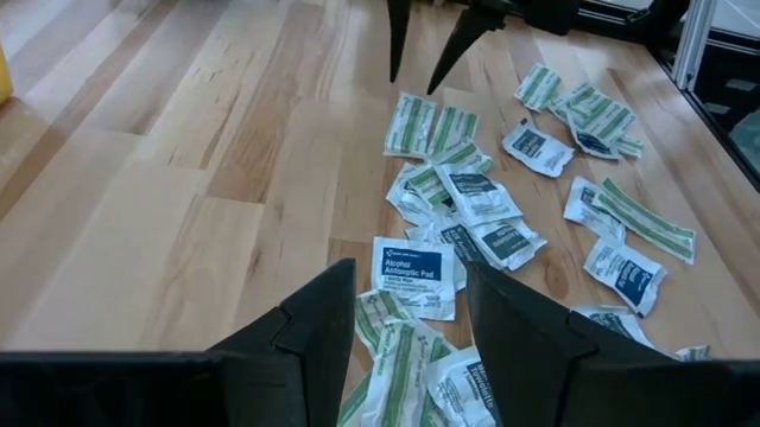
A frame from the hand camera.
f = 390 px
If the two objects switched spots, which would shift left in the camera's view, the white antiseptic pad packet at (626, 272) or the green strip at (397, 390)? Format: JSON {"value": "the white antiseptic pad packet"}
To give the green strip more sideways clearance from the white antiseptic pad packet at (626, 272), which way should the green strip be slid in the image, left or right? Format: JSON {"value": "left"}
If you spun the picture half a turn, which of the white antiseptic pad packet at (626, 272) or the green strip would sit higher in the frame? Format: JSON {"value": "the green strip"}
